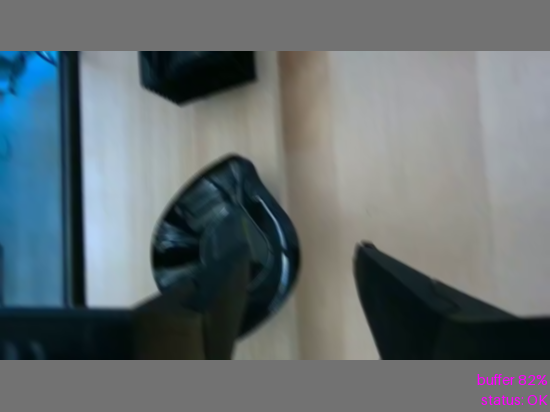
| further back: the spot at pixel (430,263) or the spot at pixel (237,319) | spot at pixel (430,263) |
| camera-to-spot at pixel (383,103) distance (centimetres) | 19 |
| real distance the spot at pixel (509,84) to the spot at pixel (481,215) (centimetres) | 8 |
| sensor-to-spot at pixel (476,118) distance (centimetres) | 17 |
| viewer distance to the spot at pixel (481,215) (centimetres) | 16 |
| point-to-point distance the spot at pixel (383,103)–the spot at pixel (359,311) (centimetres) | 14 |
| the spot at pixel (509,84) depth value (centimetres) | 16 |
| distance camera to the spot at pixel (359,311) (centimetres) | 19 |
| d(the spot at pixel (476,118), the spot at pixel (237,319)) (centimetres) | 18 |
